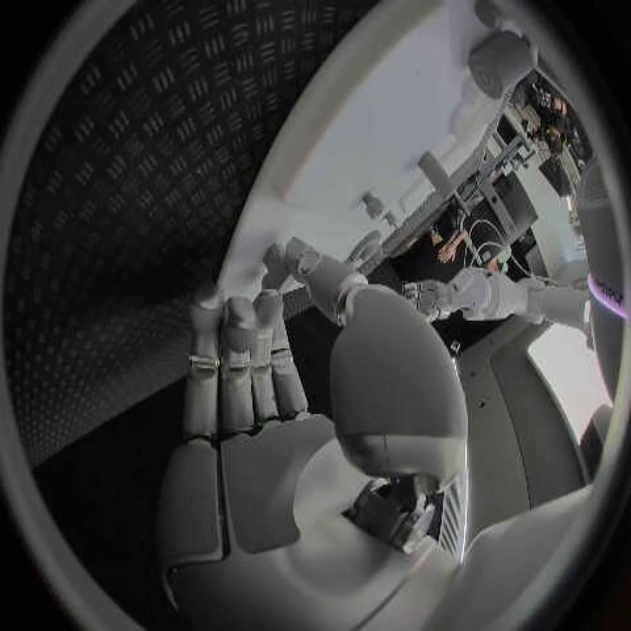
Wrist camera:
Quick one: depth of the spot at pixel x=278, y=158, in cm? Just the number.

6.4

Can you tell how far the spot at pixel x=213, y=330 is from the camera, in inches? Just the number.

3.3

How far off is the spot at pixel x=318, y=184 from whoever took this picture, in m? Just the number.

0.077

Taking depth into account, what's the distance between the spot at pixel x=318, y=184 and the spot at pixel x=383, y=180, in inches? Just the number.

2.7

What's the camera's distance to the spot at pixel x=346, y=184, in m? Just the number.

0.090

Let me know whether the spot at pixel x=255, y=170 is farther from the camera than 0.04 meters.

Yep

